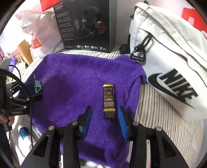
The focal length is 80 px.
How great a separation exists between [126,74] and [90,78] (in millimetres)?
90

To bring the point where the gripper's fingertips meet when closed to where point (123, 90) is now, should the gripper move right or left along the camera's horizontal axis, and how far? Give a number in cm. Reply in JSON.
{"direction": "right", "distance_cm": 4.0}

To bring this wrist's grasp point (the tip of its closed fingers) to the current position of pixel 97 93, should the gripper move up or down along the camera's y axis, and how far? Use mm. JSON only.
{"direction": "up", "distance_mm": 24}

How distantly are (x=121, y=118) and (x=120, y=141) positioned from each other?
0.064 meters

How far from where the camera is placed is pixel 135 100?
0.434 ft

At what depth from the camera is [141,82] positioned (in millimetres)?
183

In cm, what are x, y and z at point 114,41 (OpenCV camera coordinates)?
(4.1, -20.0, 29.6)

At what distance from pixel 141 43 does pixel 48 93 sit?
25.5 centimetres

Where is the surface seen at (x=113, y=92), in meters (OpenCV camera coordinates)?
(0.019, 0.010, 0.175)

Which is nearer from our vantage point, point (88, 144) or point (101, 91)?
point (88, 144)

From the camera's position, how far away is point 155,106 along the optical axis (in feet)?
0.517

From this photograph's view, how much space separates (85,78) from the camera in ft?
0.655

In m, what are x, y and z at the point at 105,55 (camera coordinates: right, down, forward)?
(-0.001, -0.114, 0.263)

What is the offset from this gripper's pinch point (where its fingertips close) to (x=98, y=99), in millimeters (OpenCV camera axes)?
(-15, -13, 39)

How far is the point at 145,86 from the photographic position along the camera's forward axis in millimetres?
189

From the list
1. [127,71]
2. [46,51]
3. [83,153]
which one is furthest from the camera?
[46,51]

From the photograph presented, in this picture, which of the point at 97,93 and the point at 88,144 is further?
the point at 97,93

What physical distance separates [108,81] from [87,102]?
2.68 inches

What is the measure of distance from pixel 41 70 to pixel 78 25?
20.6 centimetres

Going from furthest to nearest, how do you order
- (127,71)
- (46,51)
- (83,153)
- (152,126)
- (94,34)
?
(46,51) → (94,34) → (127,71) → (152,126) → (83,153)

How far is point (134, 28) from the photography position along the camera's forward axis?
0.130 metres

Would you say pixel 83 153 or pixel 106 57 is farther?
pixel 106 57

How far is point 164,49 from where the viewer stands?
0.104 meters

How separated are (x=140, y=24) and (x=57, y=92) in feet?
0.816

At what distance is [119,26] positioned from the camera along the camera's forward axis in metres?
0.239

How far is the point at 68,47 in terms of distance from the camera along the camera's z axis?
0.954 feet

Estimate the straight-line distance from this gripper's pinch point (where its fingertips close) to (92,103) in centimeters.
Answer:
4.4
